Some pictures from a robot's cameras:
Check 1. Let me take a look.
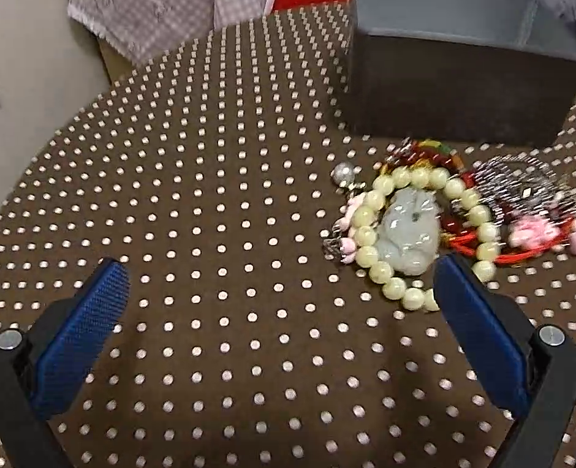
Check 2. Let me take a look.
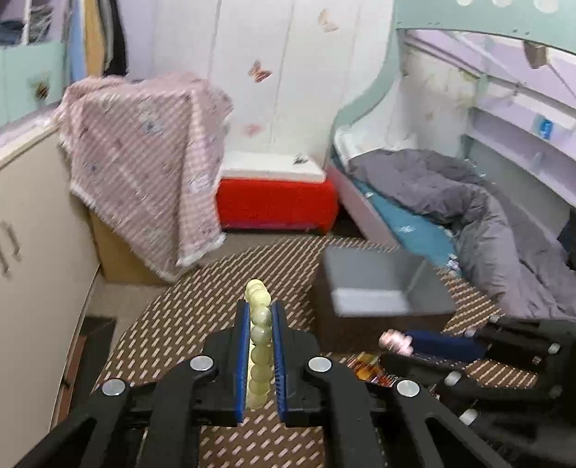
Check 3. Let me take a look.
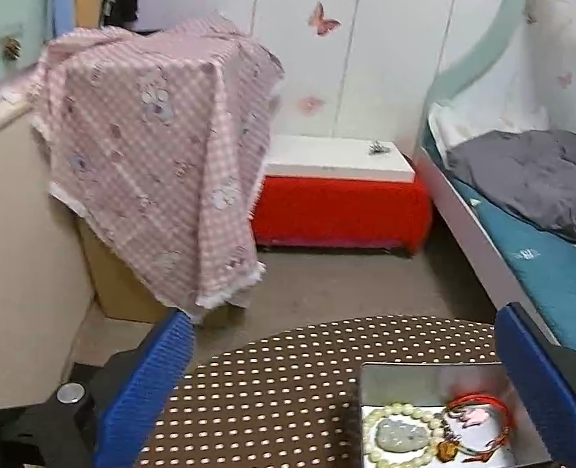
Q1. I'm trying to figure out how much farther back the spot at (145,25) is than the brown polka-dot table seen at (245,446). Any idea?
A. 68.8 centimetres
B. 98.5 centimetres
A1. B

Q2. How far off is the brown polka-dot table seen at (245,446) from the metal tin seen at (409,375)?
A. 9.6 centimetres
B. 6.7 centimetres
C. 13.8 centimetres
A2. C

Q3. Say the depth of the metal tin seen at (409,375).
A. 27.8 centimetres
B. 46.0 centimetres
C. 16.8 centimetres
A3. A

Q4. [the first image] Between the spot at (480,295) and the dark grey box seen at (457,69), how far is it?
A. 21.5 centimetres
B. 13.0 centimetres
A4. B

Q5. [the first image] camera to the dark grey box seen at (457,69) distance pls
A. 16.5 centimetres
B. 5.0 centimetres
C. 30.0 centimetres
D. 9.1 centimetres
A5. A

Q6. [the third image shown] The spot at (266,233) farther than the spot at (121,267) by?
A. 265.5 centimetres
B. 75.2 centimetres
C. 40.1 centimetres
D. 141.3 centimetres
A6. C

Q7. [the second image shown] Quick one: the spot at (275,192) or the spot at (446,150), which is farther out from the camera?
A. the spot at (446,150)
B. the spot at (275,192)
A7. A

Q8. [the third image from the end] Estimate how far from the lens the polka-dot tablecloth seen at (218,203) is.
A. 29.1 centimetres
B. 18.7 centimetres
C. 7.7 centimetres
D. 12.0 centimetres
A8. B

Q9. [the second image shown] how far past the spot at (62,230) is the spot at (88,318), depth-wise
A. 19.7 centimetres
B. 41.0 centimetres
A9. A

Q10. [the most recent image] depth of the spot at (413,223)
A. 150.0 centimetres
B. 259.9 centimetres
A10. A

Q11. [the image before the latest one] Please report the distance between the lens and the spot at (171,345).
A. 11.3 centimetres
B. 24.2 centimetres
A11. B

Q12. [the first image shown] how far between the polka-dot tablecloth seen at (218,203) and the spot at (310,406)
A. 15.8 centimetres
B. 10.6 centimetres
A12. B

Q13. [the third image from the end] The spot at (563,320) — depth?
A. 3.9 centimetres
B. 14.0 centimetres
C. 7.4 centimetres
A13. B

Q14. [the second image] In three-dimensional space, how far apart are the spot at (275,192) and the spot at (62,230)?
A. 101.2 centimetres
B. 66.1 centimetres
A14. A

